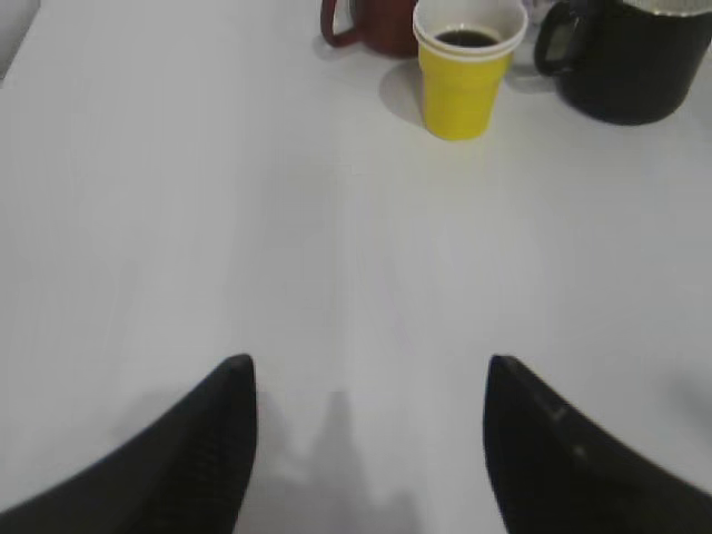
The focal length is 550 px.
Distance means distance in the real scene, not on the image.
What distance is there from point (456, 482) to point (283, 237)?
176mm

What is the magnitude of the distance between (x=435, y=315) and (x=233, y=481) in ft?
0.73

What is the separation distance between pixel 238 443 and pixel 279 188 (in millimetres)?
283

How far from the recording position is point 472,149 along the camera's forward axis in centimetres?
39.2

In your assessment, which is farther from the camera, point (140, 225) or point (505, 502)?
point (140, 225)

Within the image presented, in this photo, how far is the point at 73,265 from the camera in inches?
13.59

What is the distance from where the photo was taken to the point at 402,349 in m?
0.30

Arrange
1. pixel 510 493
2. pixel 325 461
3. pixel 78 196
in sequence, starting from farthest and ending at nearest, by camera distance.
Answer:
pixel 78 196, pixel 325 461, pixel 510 493

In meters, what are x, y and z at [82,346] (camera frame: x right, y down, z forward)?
(-0.154, 0.055, 0.311)

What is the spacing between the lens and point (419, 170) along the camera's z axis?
382mm

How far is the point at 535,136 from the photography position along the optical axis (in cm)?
39.8

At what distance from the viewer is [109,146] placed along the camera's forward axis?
408 millimetres

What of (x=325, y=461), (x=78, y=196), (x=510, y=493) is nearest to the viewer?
(x=510, y=493)

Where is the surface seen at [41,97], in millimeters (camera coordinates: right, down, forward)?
(-254, -122, 446)

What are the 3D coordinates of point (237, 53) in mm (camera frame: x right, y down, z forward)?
(-101, -167, 471)

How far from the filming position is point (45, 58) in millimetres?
476

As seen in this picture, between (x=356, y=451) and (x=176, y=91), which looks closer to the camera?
(x=356, y=451)

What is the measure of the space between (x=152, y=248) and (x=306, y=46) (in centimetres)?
23.1

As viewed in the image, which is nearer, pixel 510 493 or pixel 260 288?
pixel 510 493

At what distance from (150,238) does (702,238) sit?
13.56 inches

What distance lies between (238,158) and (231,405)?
31.3 centimetres

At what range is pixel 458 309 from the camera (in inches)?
12.39

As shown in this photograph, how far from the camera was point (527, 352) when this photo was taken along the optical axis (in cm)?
29.7
